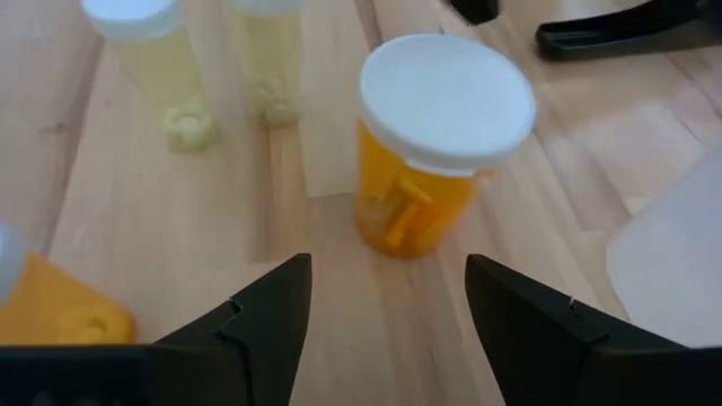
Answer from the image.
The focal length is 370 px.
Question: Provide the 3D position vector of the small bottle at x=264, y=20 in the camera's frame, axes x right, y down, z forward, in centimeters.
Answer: -3.2, -6.2, 12.1

